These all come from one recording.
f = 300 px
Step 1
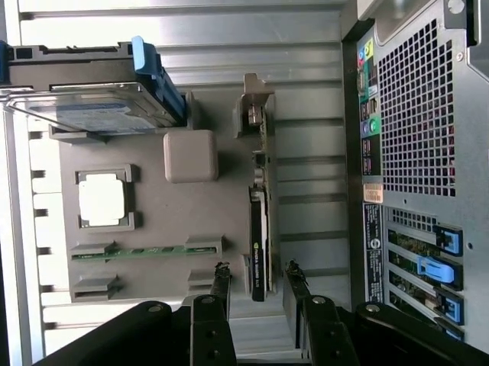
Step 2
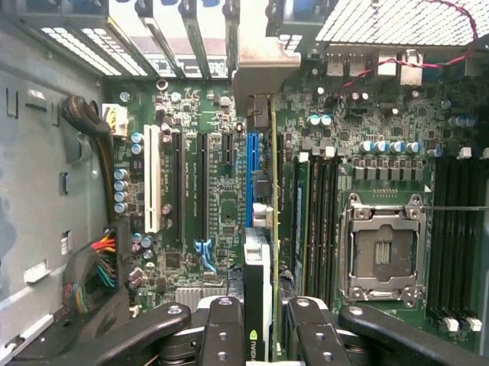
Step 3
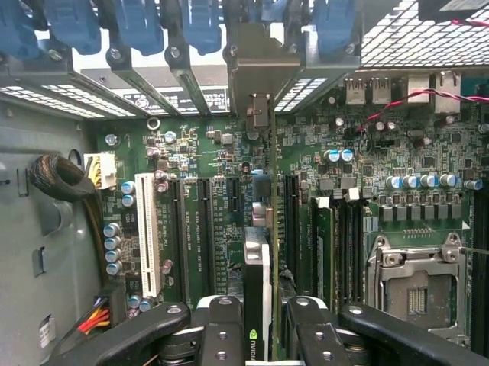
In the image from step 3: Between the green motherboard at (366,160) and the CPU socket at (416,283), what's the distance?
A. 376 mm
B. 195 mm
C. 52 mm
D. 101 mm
D
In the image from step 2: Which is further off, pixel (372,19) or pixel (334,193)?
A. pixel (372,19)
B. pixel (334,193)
B
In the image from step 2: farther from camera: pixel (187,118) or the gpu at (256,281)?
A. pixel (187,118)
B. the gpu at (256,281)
A
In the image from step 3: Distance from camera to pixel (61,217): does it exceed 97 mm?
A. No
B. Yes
B
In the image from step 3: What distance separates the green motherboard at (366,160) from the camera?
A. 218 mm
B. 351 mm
A
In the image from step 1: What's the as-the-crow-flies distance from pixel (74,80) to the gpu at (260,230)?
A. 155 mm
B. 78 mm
A
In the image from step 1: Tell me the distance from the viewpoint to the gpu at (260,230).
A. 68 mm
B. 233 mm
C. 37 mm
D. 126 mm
B
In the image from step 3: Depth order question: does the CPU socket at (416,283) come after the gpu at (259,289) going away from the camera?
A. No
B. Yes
B
